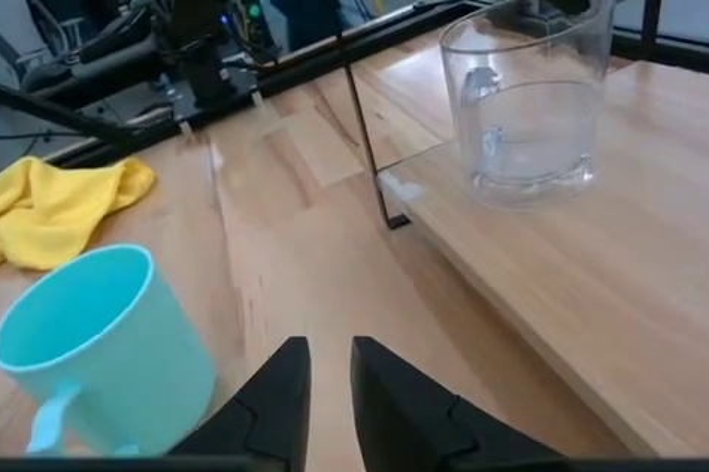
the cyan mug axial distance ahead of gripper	0.087 metres.
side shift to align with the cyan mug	Left by 0.094 metres.
